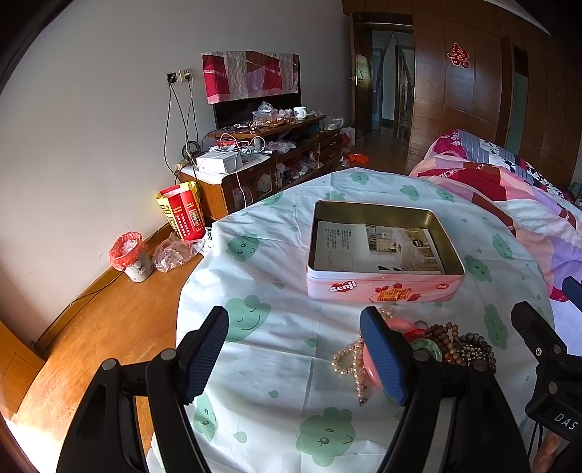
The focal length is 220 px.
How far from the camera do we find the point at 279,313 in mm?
231

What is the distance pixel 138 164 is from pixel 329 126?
1503mm

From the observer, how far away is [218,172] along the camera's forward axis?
103.0cm

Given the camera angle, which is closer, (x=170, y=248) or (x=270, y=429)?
(x=270, y=429)

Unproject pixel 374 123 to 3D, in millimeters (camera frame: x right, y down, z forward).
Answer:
(1500, -2368, 3476)

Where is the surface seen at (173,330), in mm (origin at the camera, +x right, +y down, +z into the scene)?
(-542, 361, 861)

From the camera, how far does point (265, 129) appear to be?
120.8cm

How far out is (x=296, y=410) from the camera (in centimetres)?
15.3

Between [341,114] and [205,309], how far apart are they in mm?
2975

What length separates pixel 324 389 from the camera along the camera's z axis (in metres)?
0.169

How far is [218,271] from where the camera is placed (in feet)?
0.888

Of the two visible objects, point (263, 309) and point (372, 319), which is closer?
point (372, 319)

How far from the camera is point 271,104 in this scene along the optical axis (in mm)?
1429

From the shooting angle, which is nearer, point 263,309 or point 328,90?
point 263,309

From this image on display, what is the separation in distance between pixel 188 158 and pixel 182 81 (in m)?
0.525

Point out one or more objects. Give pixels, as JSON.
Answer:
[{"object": "pink bangle", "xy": [370, 370]}]

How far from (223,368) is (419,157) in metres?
3.233

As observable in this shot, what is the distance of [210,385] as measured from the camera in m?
0.170
